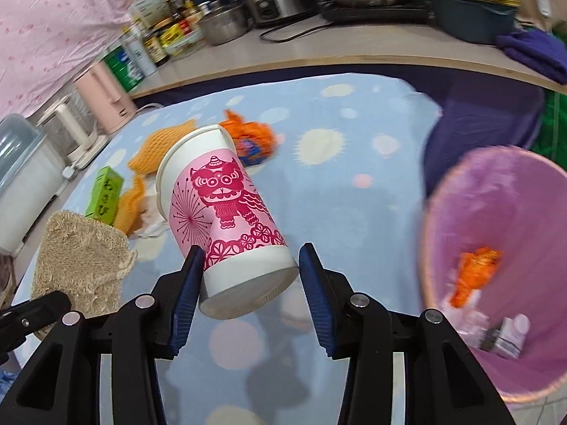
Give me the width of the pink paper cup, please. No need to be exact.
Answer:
Approx. 5 cm.
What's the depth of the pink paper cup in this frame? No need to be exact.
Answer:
Approx. 11 cm.
